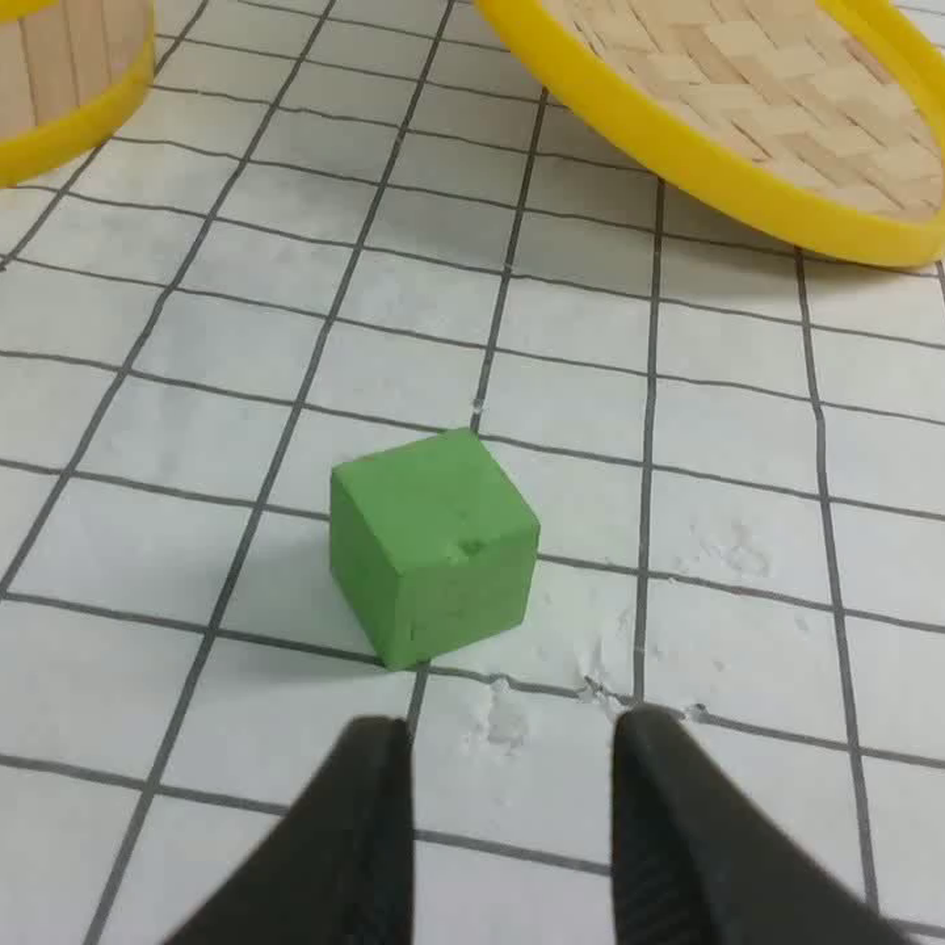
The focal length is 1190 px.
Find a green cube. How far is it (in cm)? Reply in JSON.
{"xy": [433, 544], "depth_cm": 24.2}
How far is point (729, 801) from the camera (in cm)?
9.5
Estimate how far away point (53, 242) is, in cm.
36.1
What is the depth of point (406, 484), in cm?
25.3
